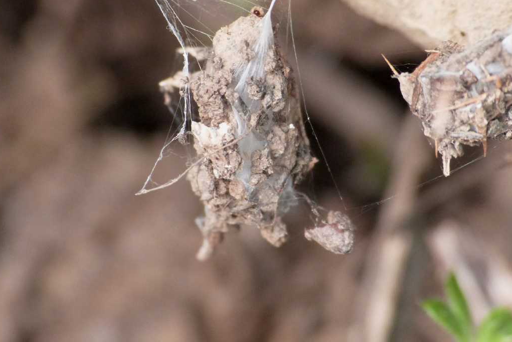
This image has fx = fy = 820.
**Question:** How much distance lies between the small dirt particle at x=333, y=233 and the green leaf at x=459, y=303, point to point? [m] Leave out the unit.
**Answer:** 0.027

